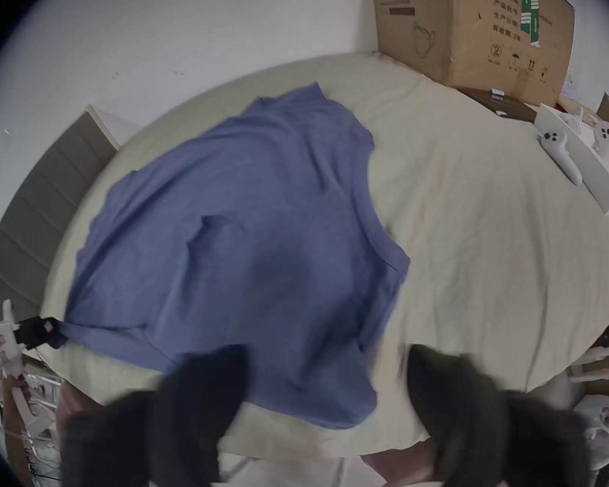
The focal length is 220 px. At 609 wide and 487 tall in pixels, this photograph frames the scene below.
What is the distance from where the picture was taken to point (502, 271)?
0.446 ft

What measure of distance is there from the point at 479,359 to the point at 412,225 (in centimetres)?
13.1

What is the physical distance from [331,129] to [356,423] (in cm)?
33.7

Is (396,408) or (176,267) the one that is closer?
(396,408)

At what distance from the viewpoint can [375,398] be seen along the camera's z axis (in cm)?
11.7

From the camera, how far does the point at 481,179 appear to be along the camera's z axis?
193 millimetres

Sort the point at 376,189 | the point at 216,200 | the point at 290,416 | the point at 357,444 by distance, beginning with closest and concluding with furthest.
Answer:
the point at 357,444, the point at 290,416, the point at 376,189, the point at 216,200

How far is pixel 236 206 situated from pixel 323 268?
0.142m

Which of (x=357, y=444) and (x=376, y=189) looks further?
(x=376, y=189)

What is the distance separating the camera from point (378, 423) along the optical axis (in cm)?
10.9

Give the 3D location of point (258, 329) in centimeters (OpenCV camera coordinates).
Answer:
(-3.9, 7.0, 16.6)

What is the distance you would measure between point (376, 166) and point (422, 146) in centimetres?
8.1

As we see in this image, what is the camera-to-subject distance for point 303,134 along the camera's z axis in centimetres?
29.2

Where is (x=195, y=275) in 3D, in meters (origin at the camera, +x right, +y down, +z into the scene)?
(-0.118, 0.033, 0.213)

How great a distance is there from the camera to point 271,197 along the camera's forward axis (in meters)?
0.244

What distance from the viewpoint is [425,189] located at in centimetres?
20.1

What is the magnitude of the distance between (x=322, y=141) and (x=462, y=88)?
1.520 feet

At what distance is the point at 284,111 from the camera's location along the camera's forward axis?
1.150 ft

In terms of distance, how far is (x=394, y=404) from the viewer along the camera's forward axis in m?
0.113

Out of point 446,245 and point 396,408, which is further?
point 446,245

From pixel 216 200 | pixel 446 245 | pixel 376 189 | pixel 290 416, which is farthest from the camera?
pixel 216 200

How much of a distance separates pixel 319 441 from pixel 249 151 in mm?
350

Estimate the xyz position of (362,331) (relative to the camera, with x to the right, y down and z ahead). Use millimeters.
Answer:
(42, 65, 145)
